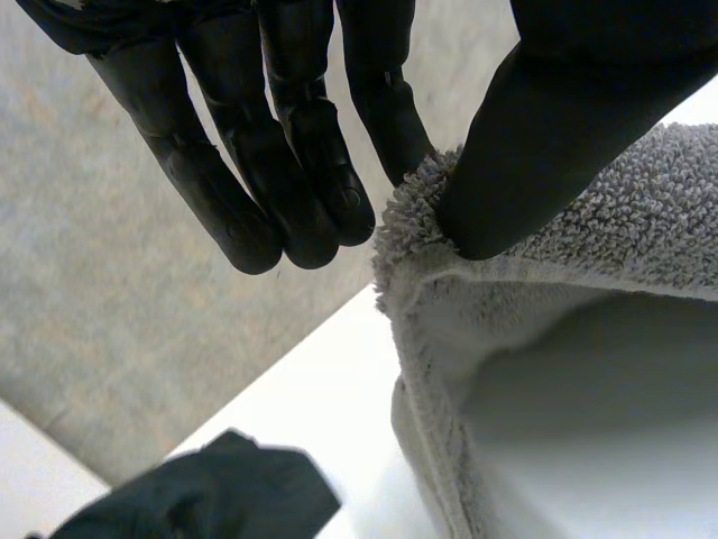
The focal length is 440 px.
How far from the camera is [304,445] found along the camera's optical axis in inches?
16.64

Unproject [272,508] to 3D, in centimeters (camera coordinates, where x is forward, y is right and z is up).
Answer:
(33.5, -6.7, -18.0)

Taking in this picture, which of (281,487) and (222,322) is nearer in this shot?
(281,487)

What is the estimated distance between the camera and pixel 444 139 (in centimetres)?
70.0

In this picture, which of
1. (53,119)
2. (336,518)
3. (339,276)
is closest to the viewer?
(336,518)

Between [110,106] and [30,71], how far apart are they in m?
0.08

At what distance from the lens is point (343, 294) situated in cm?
67.1

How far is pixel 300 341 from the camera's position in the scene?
65.8 centimetres

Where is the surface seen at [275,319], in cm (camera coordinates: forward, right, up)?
(64.3, -12.3, -6.7)

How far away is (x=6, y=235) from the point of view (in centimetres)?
52.0

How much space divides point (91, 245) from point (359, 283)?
14.31 inches

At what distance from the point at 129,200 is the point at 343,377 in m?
0.35

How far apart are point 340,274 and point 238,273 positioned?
149mm

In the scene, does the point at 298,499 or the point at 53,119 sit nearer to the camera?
the point at 298,499

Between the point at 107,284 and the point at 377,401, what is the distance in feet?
1.27

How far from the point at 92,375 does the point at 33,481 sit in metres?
0.14

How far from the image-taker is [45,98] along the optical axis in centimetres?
50.8

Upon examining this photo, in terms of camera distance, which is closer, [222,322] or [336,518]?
[336,518]

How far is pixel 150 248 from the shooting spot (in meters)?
0.57

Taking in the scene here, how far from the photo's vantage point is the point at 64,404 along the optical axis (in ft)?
1.88

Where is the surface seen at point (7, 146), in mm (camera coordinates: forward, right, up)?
(504, -407, 146)

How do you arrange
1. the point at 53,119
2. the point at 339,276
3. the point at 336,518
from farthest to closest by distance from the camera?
the point at 339,276
the point at 53,119
the point at 336,518

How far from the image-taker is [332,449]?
0.39 metres
